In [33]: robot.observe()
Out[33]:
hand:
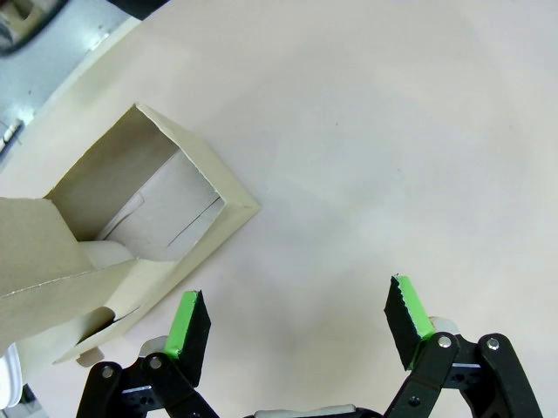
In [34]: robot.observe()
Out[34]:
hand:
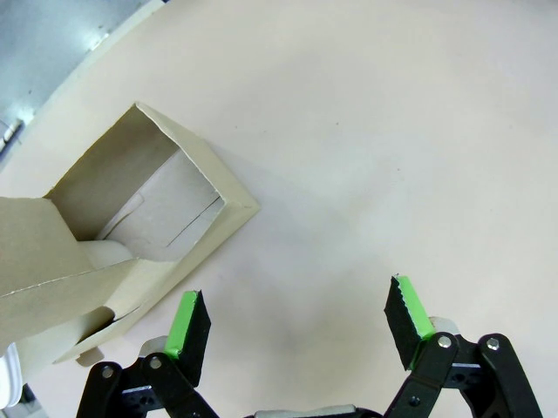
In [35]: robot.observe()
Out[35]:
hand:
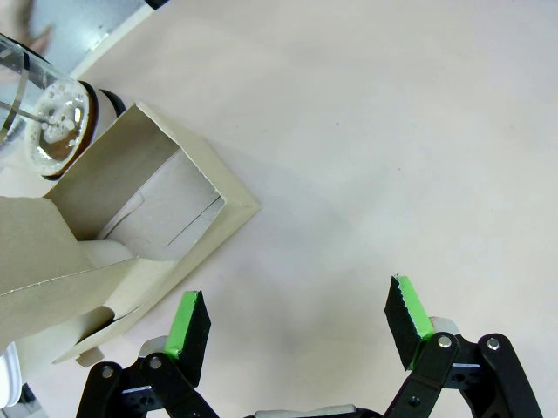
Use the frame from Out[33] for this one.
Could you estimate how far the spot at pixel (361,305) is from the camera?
Roughly 0.228 metres.
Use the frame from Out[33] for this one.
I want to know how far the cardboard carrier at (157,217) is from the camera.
Roughly 0.254 metres.
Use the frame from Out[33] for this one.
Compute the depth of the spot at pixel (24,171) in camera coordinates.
Roughly 0.286 metres.
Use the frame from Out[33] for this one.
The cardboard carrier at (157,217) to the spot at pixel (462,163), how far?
Roughly 0.255 metres.
